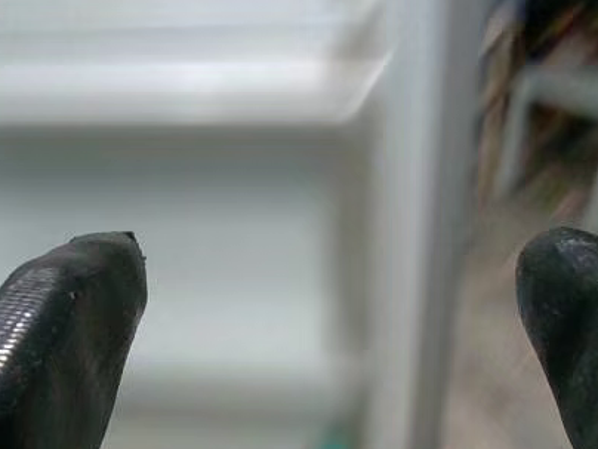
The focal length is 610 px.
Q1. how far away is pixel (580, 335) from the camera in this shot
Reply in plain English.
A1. The camera is 8.1 cm from pixel (580, 335).

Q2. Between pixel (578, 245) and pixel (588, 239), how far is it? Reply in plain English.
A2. Close to 1.5 cm.

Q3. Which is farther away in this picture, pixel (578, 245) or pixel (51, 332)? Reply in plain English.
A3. Looks like pixel (578, 245).

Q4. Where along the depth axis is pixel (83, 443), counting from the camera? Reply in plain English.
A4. Estimated at 6.9 cm.

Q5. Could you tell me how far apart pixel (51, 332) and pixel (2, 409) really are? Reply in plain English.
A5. Estimated: 1.0 cm.

